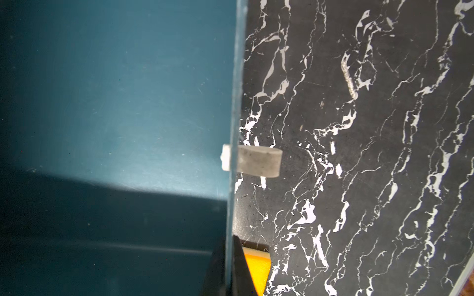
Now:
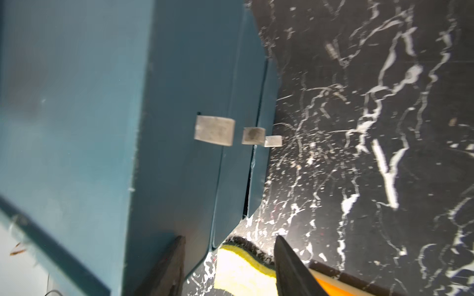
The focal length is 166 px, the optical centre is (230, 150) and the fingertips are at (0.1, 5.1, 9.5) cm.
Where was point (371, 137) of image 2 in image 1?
[253, 134]
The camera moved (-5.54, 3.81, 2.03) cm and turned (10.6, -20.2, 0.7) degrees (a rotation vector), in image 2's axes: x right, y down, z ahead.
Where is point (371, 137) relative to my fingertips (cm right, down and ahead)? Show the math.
Same point in image 1: (253, 134)
Lens distortion: small
Without the rotation = (253, 134) rotated by (-10.6, 20.2, -0.7) degrees = (319, 164)
Shift in x = 319 - 371 = -52 px
Pixels from centre = 319 - 230 = 89 px
Depth = (focal length * move right - pixels from centre * move ahead) / shift = (166 * (-5.54) - 89 * 2.03) / (-52) = (-919.64 - 180.67) / (-52) = -1100.31 / (-52) = 21.2 cm
Right of the camera = (x - centre x) * depth / focal length = (371 - 230) * 21.2 / 166 = 18.0 cm
Down from the camera = (y - centre y) * depth / focal length = (137 - 150) * 21.2 / 166 = -1.7 cm
Offset = (right, down, depth) - fingertips = (18.0, -1.7, 21.2) - (0.1, 5.1, 9.5) = (17.9, -6.8, 11.7) cm
Would closing now pinch that exact spot? no
